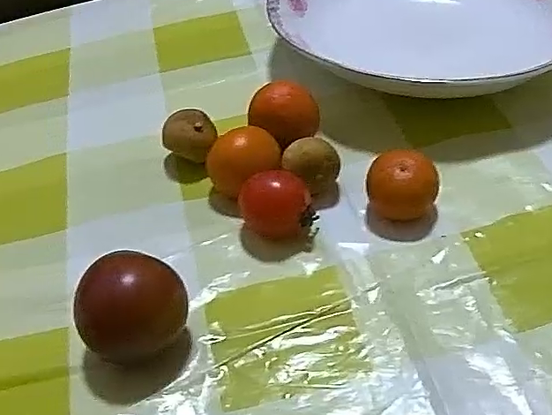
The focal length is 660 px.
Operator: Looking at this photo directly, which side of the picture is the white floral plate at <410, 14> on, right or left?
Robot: right
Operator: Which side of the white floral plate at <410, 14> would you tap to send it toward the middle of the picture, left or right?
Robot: right
